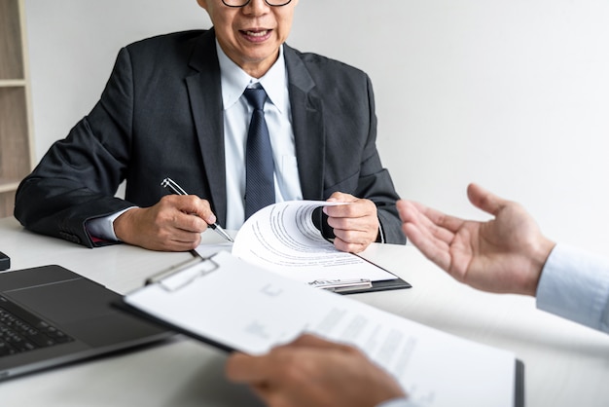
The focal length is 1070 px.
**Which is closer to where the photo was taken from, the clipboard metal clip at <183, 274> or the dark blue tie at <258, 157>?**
the clipboard metal clip

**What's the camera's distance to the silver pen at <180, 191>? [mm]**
Roughly 1669 millimeters.

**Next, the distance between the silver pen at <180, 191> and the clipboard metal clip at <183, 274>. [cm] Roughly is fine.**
roughly 60 centimeters

